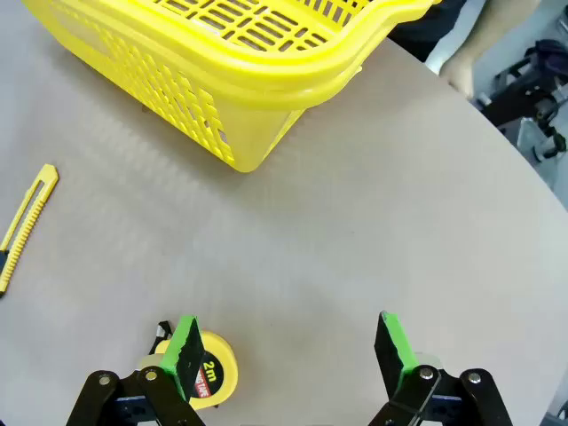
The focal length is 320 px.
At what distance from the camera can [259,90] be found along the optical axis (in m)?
0.078

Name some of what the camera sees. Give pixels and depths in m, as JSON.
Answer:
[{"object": "knife", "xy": [27, 222], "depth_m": 0.222}, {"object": "basket", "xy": [231, 80], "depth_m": 0.077}]

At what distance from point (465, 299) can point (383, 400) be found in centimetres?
12.3

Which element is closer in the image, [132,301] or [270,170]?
[132,301]

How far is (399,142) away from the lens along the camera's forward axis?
28.9 cm

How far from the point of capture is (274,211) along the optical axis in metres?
0.260

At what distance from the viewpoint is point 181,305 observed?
0.775ft

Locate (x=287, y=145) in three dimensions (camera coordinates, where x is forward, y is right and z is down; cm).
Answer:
(27.3, 0.3, -6.4)

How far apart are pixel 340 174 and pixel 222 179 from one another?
0.101 m

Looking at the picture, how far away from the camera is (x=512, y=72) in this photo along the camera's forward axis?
1.428m

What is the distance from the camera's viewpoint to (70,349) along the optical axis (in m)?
0.215

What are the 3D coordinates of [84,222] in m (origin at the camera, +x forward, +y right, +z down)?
(0.237, -0.170, 0.001)

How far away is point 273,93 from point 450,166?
0.275 metres

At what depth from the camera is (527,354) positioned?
269 mm

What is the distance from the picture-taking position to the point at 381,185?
277mm

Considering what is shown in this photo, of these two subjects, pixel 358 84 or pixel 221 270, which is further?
pixel 358 84

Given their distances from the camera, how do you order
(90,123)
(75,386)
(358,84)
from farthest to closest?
1. (358,84)
2. (90,123)
3. (75,386)

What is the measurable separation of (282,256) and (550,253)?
33.3 centimetres
